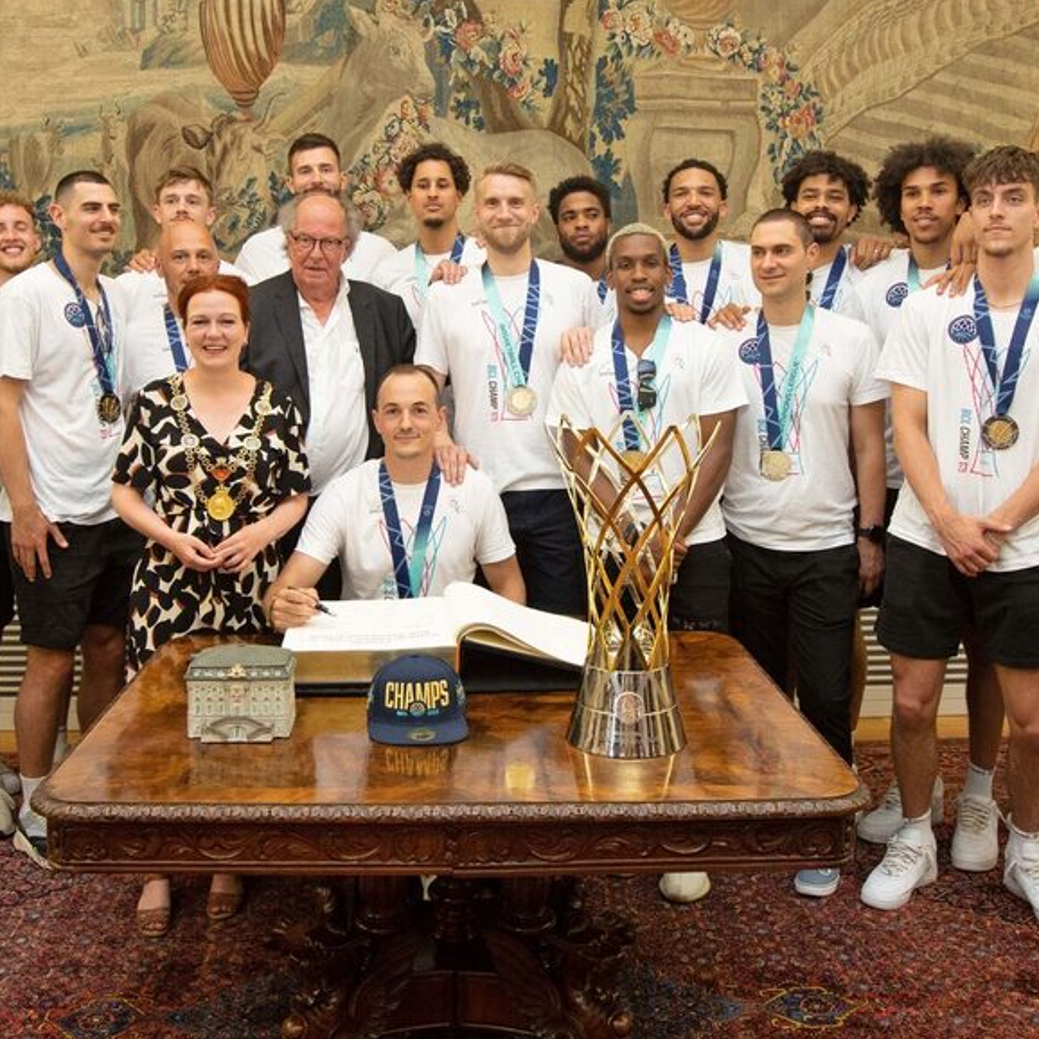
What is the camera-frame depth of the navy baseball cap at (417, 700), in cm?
216.6
